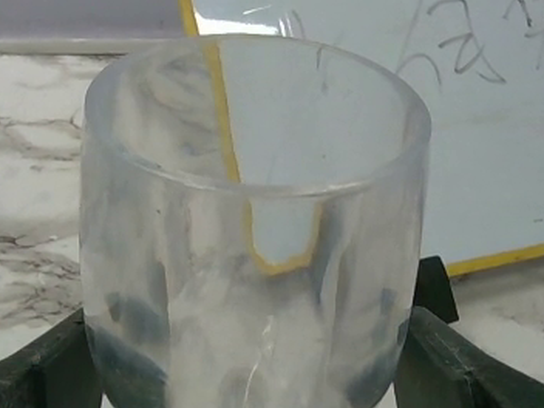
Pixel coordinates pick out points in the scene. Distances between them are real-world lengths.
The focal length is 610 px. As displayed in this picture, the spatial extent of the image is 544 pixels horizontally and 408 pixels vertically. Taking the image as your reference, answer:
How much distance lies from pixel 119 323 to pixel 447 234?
22.1cm

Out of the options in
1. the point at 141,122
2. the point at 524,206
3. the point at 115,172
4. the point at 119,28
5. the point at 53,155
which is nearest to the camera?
the point at 115,172

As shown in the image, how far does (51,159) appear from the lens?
14.70 inches

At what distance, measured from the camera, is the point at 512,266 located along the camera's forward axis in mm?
331

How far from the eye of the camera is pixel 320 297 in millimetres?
92

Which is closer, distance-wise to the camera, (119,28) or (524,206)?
(524,206)

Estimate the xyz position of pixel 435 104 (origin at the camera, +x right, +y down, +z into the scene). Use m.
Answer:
(0.083, -0.050, 0.311)

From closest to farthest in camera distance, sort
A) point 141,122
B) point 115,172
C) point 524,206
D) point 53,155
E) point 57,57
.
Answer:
1. point 115,172
2. point 141,122
3. point 524,206
4. point 53,155
5. point 57,57

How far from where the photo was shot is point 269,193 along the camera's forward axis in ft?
0.270

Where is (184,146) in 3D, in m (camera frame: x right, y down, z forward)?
(-0.017, -0.011, 0.120)

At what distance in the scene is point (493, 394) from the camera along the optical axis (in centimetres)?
8.6

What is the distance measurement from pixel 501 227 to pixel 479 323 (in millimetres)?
49

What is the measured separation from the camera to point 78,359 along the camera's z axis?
12.1 centimetres

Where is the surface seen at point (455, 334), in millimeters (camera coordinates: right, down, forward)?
(36, 26, 118)

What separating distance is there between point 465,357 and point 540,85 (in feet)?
0.882

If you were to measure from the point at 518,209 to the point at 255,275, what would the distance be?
25.4 cm

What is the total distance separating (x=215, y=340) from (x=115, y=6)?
0.454m

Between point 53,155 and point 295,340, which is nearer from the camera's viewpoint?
point 295,340

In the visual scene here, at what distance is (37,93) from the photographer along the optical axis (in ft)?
1.405

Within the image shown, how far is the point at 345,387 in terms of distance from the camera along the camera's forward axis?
105mm

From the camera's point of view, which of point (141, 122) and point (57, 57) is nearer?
point (141, 122)

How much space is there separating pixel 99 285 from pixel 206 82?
45mm

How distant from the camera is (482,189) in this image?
0.304m
